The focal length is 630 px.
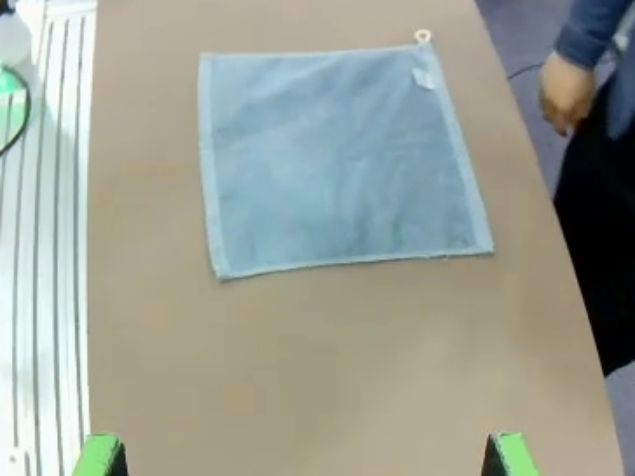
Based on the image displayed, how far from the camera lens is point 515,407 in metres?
0.68

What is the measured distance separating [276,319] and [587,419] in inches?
15.26

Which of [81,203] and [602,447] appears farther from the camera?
[81,203]

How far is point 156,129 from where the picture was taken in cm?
79.4

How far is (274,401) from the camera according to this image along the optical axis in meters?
0.65

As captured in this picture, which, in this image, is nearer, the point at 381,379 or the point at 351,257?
the point at 381,379

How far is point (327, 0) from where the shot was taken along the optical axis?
0.94 metres

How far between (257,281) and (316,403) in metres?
0.15

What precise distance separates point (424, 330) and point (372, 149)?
0.817 feet

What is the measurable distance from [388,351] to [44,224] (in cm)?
53.2

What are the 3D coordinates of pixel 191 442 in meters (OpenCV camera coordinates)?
(-0.131, 0.211, 0.623)

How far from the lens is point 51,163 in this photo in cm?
91.9

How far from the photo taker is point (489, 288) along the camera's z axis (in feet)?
2.45

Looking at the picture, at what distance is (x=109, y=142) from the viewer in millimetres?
779

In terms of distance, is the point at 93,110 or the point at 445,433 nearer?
the point at 445,433

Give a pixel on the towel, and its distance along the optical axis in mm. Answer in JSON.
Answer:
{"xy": [342, 161], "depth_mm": 801}

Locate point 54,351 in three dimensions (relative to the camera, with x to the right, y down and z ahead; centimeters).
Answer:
(-35.2, 14.9, 79.1)

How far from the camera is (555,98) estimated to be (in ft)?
2.72
